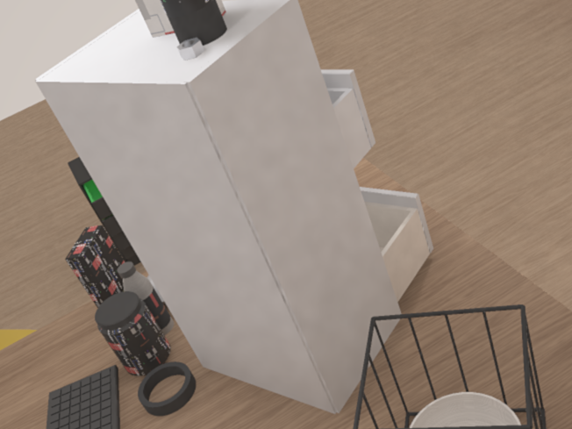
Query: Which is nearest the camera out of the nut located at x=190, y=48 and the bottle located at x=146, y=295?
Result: The nut.
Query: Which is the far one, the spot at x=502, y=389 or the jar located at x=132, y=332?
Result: The jar located at x=132, y=332.
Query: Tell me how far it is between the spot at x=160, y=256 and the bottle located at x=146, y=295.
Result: 26 centimetres.
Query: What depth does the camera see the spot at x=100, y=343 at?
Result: 139 centimetres.
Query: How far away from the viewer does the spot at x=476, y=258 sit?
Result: 123 centimetres.
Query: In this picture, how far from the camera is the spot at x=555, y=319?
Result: 107 centimetres.
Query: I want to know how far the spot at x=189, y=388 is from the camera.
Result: 119 centimetres.
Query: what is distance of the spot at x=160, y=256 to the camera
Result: 106 centimetres.
